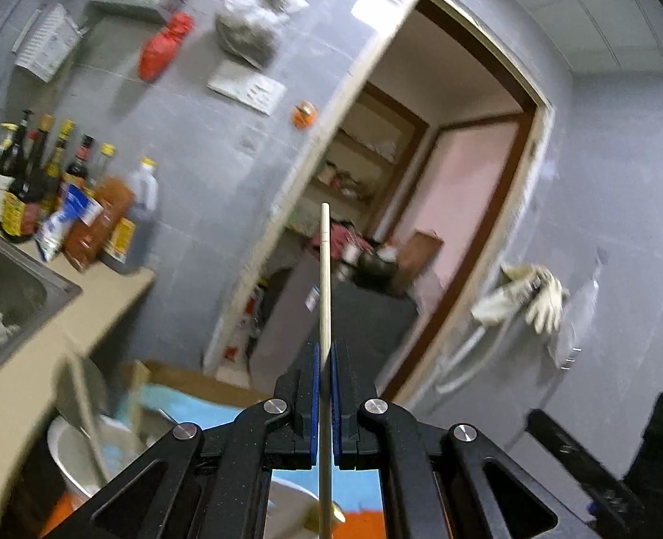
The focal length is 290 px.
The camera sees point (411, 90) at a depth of 187.4 cm.
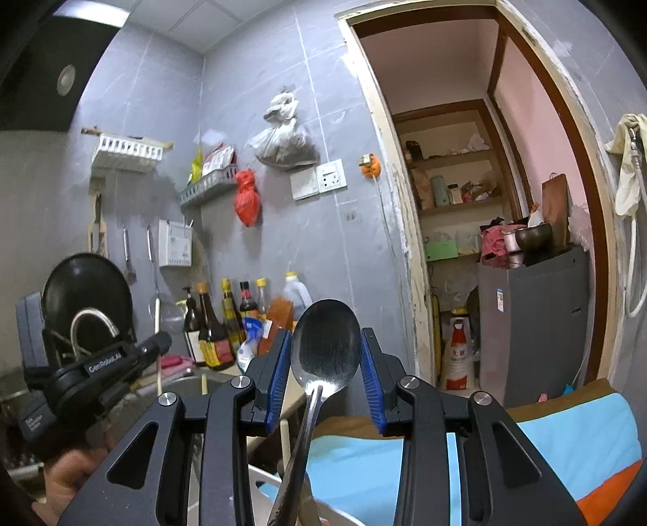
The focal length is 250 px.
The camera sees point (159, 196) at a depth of 75.7 cm.
